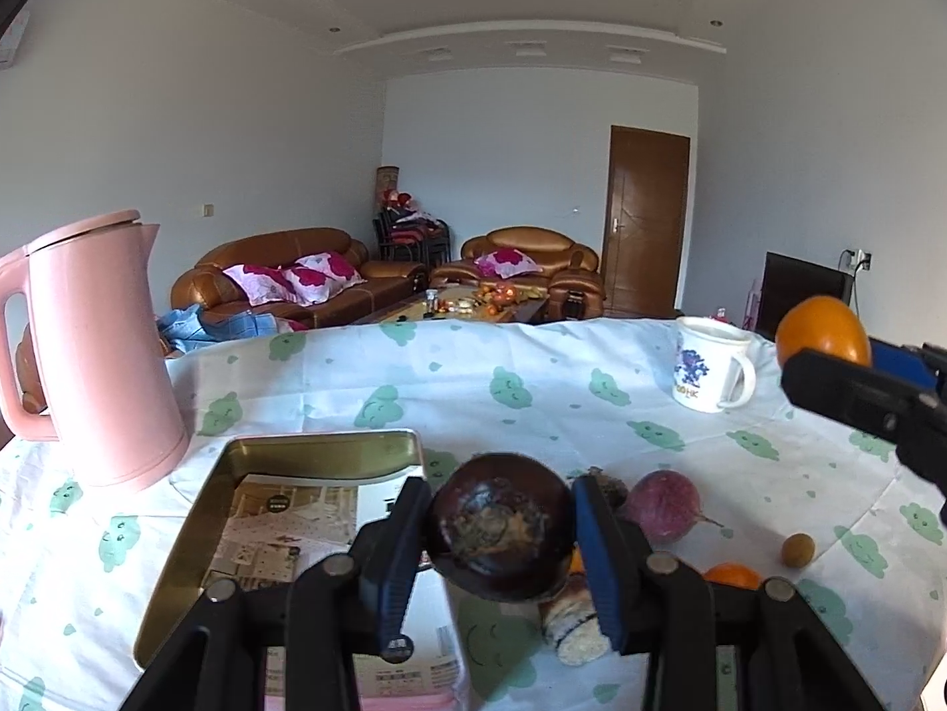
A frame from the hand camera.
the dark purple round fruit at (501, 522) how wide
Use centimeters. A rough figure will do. The dark purple round fruit at (501, 522): about 4cm.
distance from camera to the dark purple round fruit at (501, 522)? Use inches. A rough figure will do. 4in, roughly.
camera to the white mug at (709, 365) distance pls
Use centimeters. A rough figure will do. That's 42cm.
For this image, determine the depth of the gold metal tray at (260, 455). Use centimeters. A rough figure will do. Approximately 27cm.
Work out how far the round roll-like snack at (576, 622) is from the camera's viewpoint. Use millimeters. Roughly 162mm from the viewpoint.
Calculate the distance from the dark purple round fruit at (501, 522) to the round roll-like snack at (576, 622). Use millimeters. roughly 101mm
